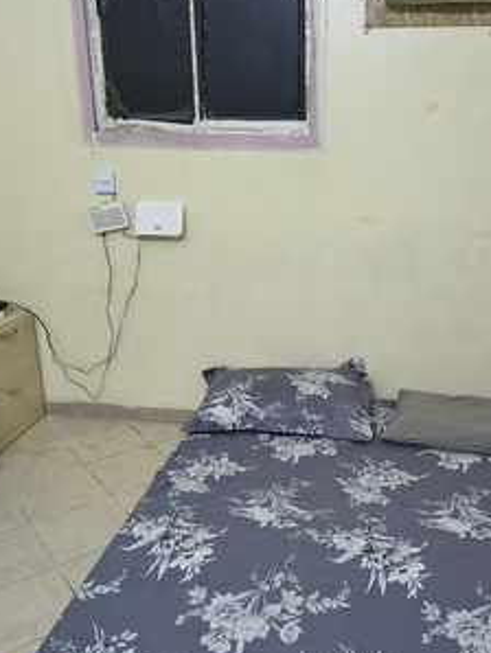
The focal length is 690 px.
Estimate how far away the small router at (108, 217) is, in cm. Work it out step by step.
Edge pixels: (89, 221), (127, 214)
Actual span ≈ 16.5 cm
Span in the image = √((127 − 89)² + (221 − 214)²) = 39 px
Distance = focal length × actual span / span in the image = 690 × 16.5 / 39 = 291.9 cm
